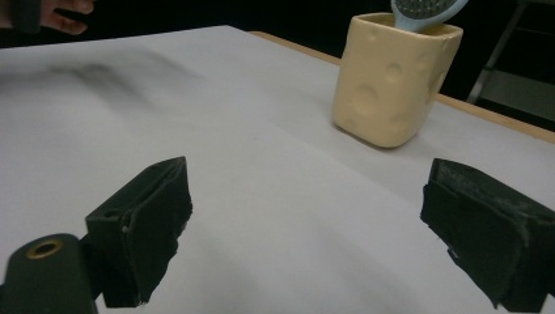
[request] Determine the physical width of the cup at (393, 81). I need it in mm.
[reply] I'd say 95 mm.
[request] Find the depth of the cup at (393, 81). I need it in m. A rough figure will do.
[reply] Estimated at 0.24 m.
